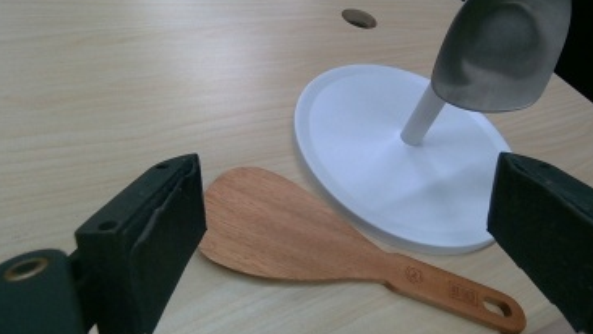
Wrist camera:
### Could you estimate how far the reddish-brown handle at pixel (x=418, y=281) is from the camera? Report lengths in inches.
about 8.7 in

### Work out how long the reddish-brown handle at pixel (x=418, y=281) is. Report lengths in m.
about 0.093 m

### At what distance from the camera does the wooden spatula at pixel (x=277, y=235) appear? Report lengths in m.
about 0.221 m

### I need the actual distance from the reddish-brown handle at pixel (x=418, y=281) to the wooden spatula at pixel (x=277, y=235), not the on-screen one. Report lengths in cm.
about 9.3 cm

